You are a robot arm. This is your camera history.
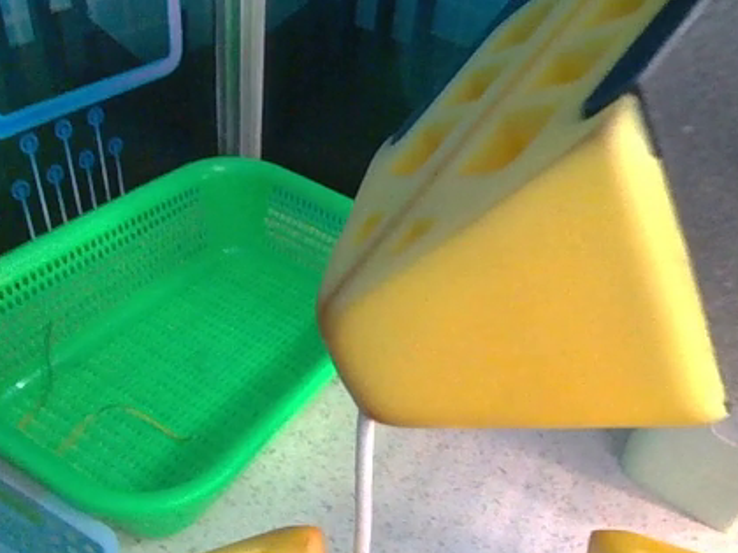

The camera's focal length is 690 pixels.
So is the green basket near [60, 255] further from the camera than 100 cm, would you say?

nope

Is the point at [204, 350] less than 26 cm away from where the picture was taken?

nope

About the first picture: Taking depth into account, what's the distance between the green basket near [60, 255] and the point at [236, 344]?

about 16.2 cm

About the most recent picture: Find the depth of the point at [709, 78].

about 6.0 cm

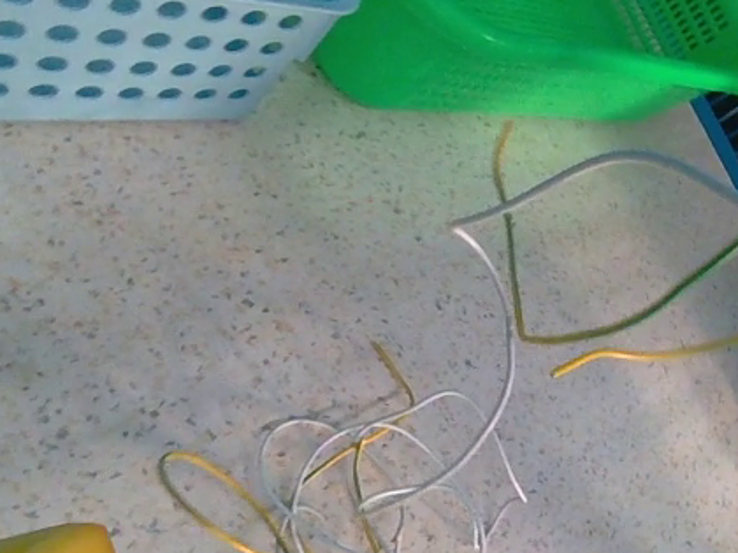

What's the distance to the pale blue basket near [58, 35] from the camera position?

about 22.3 cm

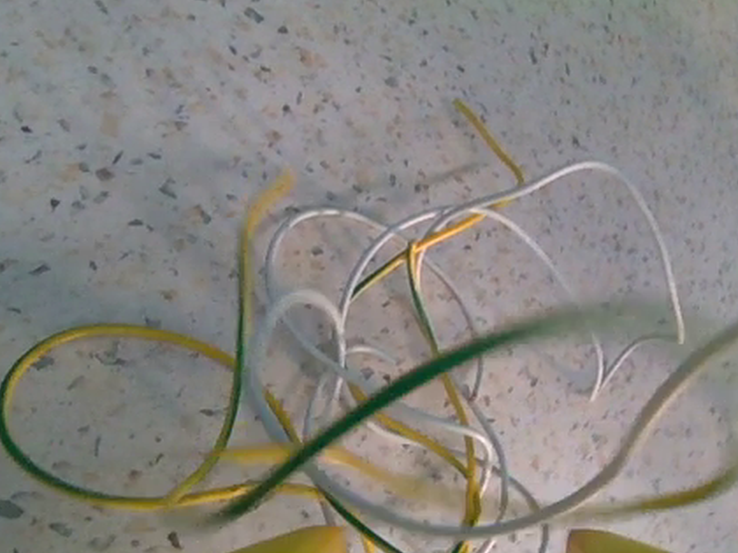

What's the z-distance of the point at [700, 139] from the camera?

about 26.7 cm

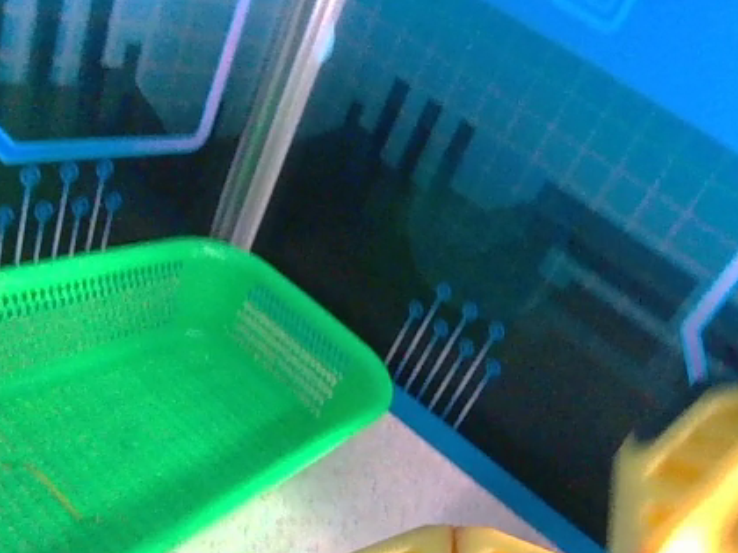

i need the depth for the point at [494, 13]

about 65.3 cm

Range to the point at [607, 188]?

about 62.7 cm

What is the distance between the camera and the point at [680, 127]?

about 58.0 cm

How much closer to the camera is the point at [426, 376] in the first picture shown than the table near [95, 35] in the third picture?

8.6 cm

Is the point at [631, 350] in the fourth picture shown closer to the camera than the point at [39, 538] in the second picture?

nope

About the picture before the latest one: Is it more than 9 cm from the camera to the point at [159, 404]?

yep

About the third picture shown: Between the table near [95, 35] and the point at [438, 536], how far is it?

about 13.7 cm

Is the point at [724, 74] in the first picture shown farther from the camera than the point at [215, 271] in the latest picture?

nope

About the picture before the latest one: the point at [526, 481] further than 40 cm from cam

nope

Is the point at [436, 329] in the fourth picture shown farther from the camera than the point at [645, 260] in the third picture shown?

yep

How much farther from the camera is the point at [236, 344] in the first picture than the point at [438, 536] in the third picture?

48.2 cm

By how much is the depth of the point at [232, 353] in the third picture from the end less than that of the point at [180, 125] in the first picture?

53.7 cm

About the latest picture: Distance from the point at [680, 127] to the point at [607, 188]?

about 8.4 cm

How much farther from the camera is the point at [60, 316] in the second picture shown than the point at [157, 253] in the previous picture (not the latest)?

9.3 cm

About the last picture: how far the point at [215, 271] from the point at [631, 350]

about 41.8 cm

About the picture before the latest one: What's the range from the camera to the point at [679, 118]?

about 26.4 cm

